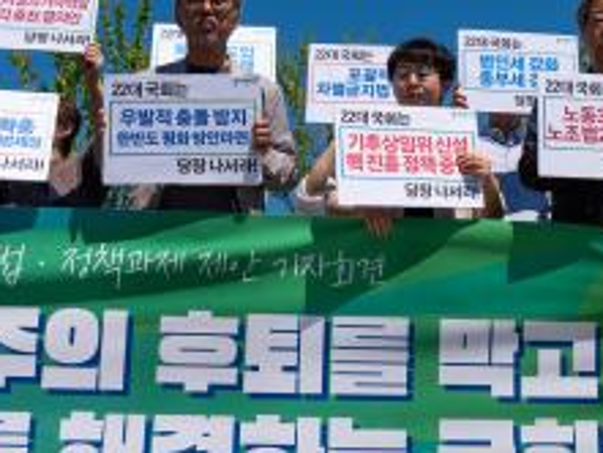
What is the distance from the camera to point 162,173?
12.8 ft

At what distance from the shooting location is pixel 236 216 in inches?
149

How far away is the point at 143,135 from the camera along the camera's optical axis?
12.8ft

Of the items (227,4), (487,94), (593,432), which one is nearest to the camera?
(593,432)

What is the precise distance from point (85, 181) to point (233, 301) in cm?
101

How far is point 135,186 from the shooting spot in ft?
14.4

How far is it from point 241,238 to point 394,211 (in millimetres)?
508

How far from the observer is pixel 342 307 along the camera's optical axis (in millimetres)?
3704

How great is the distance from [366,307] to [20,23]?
2532mm

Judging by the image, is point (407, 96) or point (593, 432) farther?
point (407, 96)

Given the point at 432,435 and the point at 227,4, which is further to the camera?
the point at 227,4

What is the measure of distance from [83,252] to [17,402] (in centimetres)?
48

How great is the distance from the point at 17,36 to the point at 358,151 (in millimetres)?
2315

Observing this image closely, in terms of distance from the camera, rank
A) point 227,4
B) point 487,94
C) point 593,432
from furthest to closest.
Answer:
point 487,94 > point 227,4 > point 593,432

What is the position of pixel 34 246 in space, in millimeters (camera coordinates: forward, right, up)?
(3759, -826, -57)

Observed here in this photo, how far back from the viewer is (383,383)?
3639 millimetres

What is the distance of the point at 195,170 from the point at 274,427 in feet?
2.89

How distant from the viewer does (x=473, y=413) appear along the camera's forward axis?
361 cm

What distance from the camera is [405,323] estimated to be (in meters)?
3.69

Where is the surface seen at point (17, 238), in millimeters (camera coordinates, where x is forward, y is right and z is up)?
(3762, -877, -32)

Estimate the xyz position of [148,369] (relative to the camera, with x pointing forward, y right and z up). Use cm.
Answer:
(366, -46, -43)

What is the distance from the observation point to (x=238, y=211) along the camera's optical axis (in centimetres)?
401
